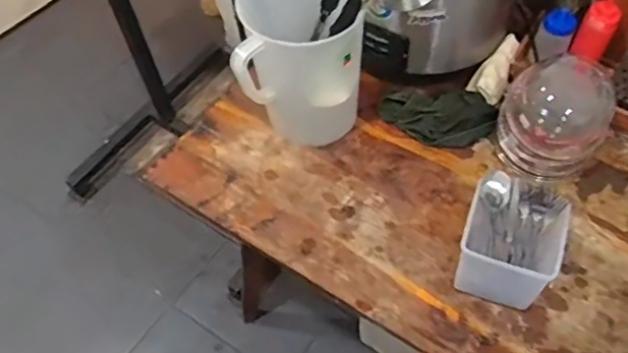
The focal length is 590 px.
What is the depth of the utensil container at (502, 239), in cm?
89.3
